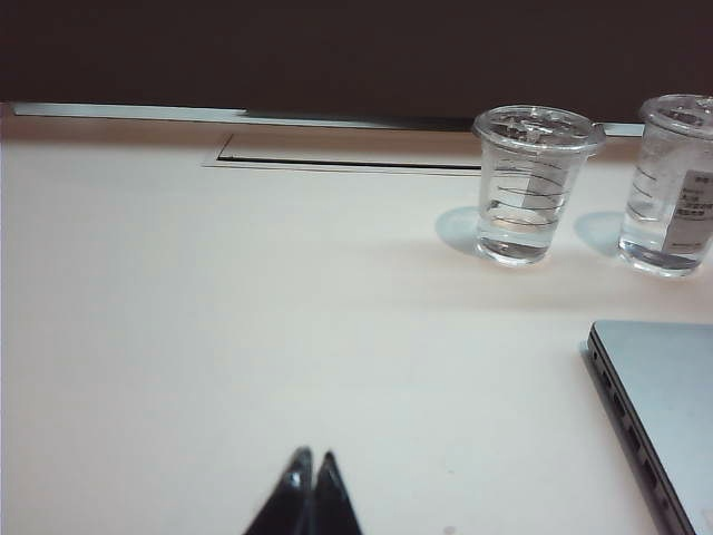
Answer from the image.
Do I correct left or right to get aligned with the laptop? Format: JSON
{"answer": "right"}
Find the depth of the laptop. (in centimeters) Format: JSON
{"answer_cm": 29.7}
